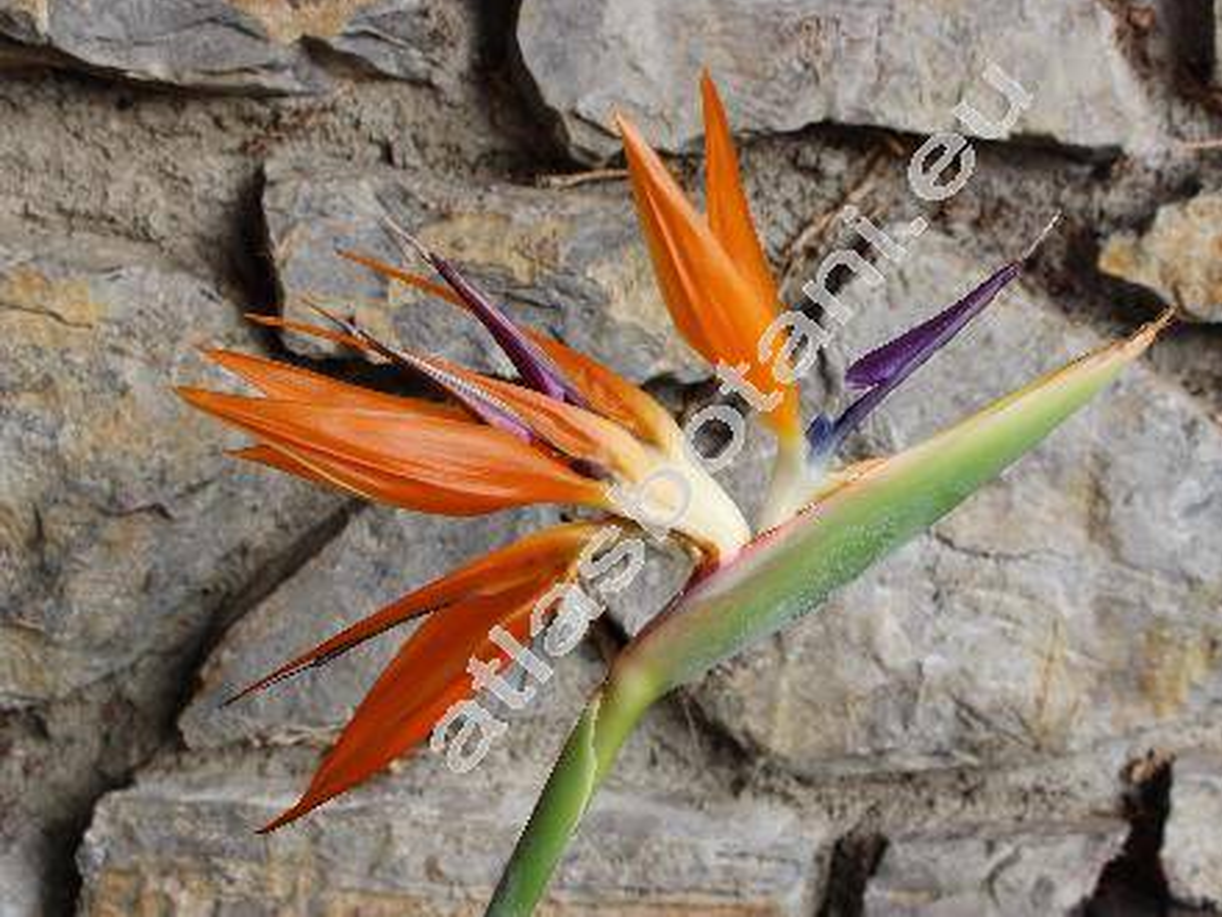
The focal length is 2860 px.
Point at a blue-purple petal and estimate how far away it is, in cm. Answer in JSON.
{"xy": [926, 334], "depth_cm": 76.3}
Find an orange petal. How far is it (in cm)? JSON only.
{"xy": [404, 457], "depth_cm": 71.0}
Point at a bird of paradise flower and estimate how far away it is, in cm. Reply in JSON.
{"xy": [606, 471], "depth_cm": 75.0}
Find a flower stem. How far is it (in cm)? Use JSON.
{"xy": [573, 787], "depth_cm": 73.2}
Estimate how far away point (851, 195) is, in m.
1.01
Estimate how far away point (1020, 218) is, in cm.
101.8
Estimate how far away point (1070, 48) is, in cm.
98.8
